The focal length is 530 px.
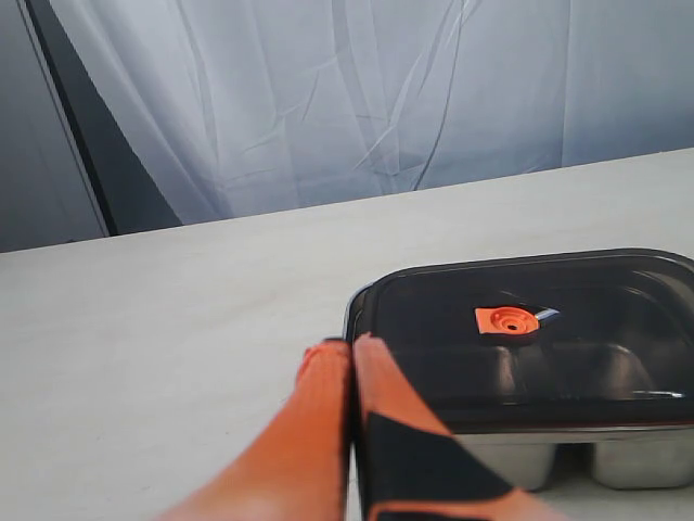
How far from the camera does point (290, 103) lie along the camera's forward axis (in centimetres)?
73.4

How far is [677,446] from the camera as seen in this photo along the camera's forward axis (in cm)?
27.5

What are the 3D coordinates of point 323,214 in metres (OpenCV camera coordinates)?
(-0.028, -0.029, 0.684)

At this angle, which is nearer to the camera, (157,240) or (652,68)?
(157,240)

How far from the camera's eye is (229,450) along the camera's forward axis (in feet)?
1.190

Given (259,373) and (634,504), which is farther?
(259,373)

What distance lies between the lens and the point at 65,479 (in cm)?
35.8

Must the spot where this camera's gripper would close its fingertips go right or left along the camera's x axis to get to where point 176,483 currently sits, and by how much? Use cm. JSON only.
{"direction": "left", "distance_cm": 11.0}

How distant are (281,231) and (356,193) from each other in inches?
7.50

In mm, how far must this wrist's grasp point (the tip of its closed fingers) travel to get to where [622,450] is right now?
228

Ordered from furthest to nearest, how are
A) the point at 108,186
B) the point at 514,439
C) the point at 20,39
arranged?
the point at 108,186, the point at 20,39, the point at 514,439

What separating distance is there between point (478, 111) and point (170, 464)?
61.3cm

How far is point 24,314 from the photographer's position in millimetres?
549

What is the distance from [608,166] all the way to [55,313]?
2.259 feet

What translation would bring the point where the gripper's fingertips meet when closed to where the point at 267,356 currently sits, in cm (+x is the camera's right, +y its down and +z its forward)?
(-6.7, 6.8, 32.5)

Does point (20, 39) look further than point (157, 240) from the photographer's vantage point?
Yes

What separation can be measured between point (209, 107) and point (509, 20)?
418mm

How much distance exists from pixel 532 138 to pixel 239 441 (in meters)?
0.626

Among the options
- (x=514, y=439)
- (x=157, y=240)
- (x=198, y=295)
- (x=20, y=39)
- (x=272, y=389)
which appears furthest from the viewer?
(x=20, y=39)

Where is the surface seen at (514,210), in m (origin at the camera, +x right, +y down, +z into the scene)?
(0.201, -0.032, 0.635)

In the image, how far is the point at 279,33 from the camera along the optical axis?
691mm

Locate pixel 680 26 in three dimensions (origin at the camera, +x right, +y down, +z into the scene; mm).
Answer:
(466, -292, 750)

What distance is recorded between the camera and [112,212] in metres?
1.092

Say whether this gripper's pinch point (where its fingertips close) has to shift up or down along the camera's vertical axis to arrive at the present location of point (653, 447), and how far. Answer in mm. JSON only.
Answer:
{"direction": "down", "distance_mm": 76}

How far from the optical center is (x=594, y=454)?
0.946 ft

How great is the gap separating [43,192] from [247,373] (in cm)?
82.5

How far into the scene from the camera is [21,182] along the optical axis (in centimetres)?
103.1
